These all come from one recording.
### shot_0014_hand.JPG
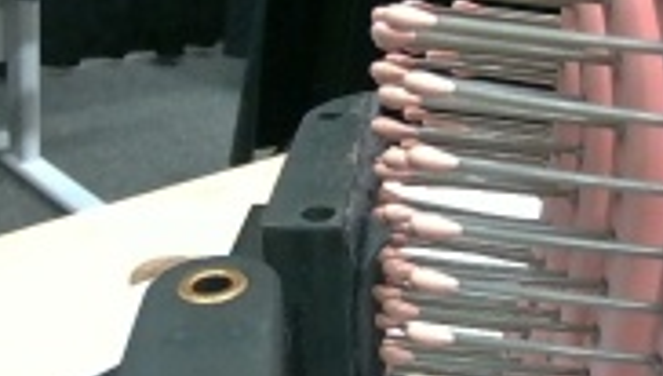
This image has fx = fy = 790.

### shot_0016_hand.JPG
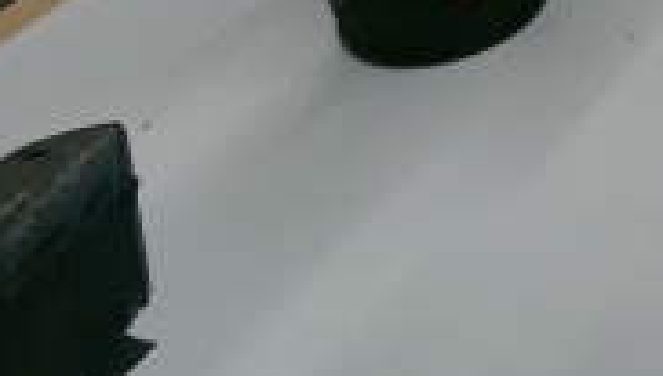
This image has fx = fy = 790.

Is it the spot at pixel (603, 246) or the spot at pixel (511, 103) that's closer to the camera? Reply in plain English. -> The spot at pixel (603, 246), by the look of it.
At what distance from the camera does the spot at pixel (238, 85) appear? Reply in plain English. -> I'd say 1 foot.
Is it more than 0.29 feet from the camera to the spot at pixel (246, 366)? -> Yes
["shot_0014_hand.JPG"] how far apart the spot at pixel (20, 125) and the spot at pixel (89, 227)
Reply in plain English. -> Somewhere around 5 feet.
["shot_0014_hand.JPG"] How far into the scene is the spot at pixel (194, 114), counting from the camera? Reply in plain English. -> 7 feet, roughly.
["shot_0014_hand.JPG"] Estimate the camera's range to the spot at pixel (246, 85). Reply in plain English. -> I'd estimate 5 feet.
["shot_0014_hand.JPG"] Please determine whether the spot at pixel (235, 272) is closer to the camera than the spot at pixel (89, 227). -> Yes
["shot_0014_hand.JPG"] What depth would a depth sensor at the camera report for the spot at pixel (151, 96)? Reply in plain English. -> That's 8 feet.
